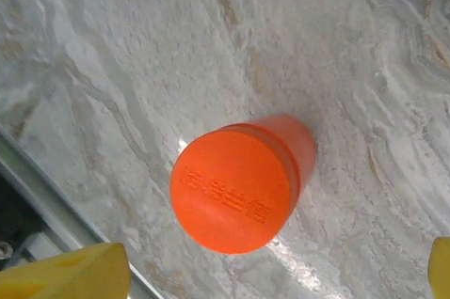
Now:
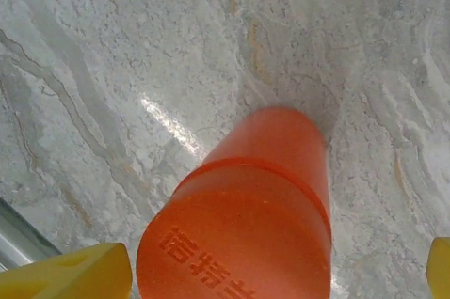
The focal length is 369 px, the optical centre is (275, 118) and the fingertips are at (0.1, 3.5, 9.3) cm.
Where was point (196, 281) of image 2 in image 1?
[206, 198]
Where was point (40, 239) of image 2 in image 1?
[92, 229]
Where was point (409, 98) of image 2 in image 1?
[375, 102]
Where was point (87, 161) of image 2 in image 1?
[131, 163]
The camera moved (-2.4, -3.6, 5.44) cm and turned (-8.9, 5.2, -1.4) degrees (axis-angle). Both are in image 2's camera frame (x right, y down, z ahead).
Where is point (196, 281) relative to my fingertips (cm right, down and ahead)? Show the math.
Same point in image 1: (206, 198)
Lens distortion: small
Corrected for the turn = (206, 198) rotated by (8.9, -5.2, 1.4) degrees = (171, 138)
Shift in y = 138 − 281 = -143 px
Pixels from centre = 138 − 118 = 20 px
Depth = (focal length × move down − pixels from centre × move ahead) ÷ shift = (369 × (-3.6) − 20 × 5.44) ÷ (-143) = (-1328.4 − 108.8) ÷ (-143) = -1437.2 ÷ (-143) = 10.1 cm
Right of the camera = (x − centre x) × depth ÷ focal length = (196 − 275) × 10.1 ÷ 369 = -2.2 cm
Down from the camera = (y − centre y) × depth ÷ focal length = (281 − 118) × 10.1 ÷ 369 = 4.5 cm
From the fingertips = (right, down, depth) − fingertips = (-2.2, 4.5, 10.1) − (0.1, 3.5, 9.3) = (-2.3, 1.0, 0.8) cm
Would the fingertips close on that exact spot? maybe
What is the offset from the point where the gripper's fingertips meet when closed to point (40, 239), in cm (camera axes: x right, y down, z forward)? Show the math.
Same point in image 1: (92, 229)
Lens distortion: small
Corrected for the turn = (92, 229) rotated by (8.9, -5.2, 1.4) degrees = (53, 168)
Shift in y = 168 − 239 = -71 px
Pixels from centre = 168 − 118 = 50 px
Depth = (focal length × move down − pixels from centre × move ahead) ÷ shift = (369 × (-3.6) − 50 × 5.44) ÷ (-71) = (-1328.4 − 272) ÷ (-71) = -1600.4 ÷ (-71) = 22.5 cm
Right of the camera ≈ -14.5 cm
Down from the camera ≈ 7.5 cm
From the fingertips = (right, down, depth) − fingertips = (-14.5, 7.5, 22.5) − (0.1, 3.5, 9.3) = (-14.6, 4.0, 13.2) cm
Would the fingertips close on that exact spot? no
